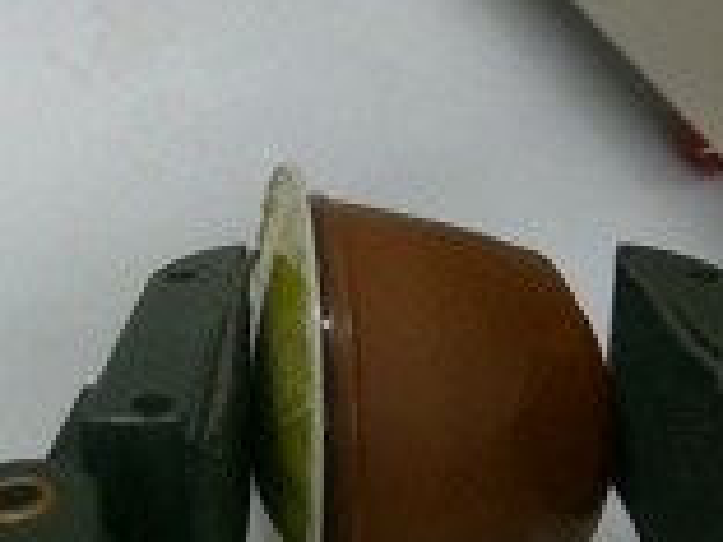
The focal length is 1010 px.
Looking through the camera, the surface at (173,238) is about 16.3 centimeters away.
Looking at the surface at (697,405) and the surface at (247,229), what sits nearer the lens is the surface at (697,405).
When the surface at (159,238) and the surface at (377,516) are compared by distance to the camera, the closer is the surface at (377,516).
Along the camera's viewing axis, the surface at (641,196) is 17.2 centimeters out.
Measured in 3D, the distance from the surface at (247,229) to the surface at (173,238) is 1.2 centimeters.
